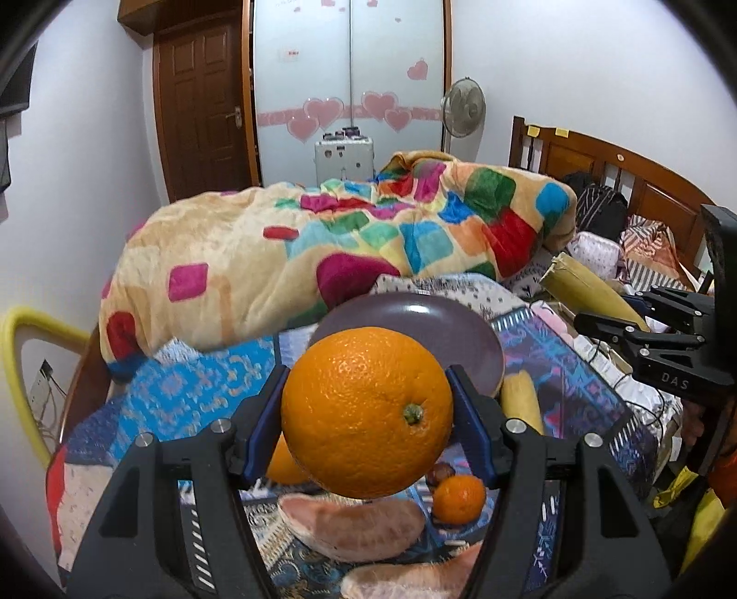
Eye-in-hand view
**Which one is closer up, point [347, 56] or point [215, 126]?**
point [347, 56]

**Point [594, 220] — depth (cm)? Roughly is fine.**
79

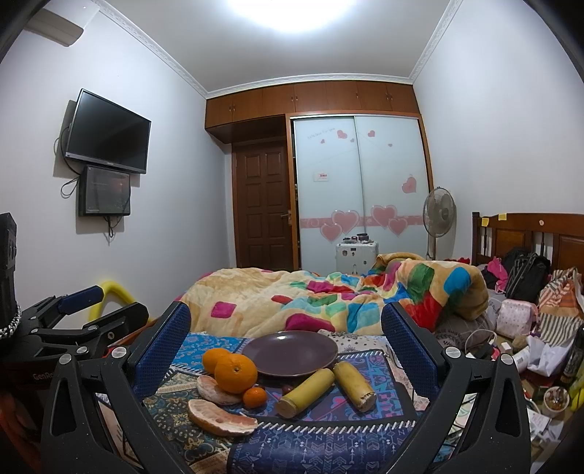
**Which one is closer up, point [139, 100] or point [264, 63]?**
point [139, 100]

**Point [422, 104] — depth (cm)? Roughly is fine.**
181

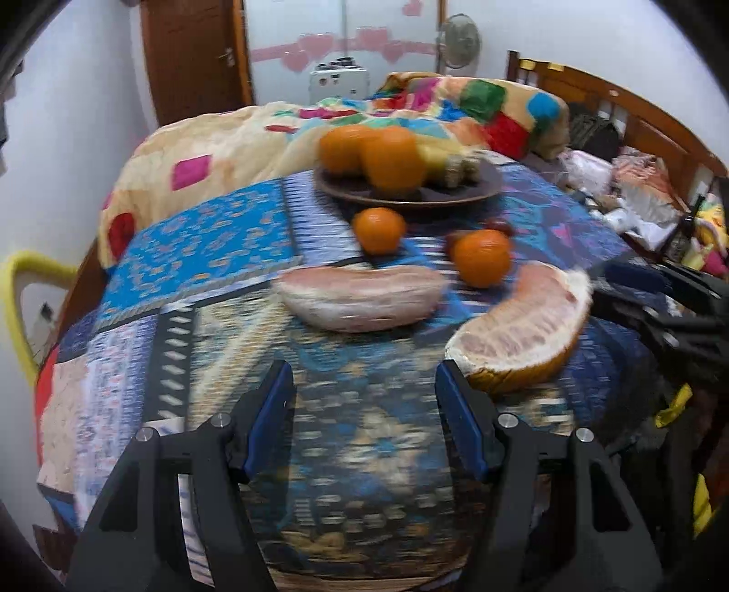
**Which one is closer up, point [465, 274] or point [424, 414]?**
point [424, 414]

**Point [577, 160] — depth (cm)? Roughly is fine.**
69

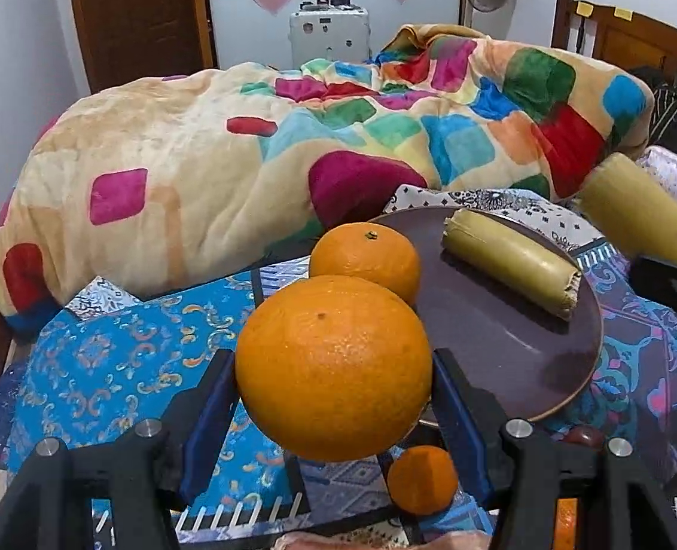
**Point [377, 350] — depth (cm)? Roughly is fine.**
10

